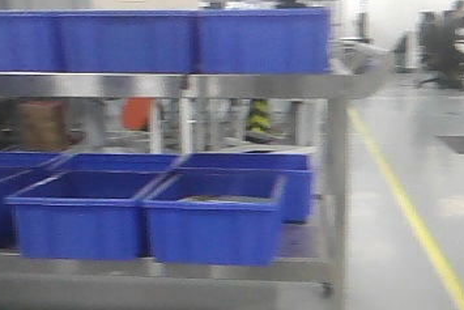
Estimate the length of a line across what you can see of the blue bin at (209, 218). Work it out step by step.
Actual size: about 34.3 cm
Edges: (148, 218), (280, 218)
Size in the image = 280 - 148 = 132 px
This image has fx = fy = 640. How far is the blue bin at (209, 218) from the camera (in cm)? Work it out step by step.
Depth = focal length * actual size / size in the image = 640 * 34.3 / 132 = 166.3 cm
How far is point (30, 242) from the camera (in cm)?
177.5
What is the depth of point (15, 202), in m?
1.74
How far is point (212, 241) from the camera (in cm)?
168.2
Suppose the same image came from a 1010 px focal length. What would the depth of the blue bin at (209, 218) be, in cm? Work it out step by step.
Depth = focal length * actual size / size in the image = 1010 * 34.3 / 132 = 262.4 cm
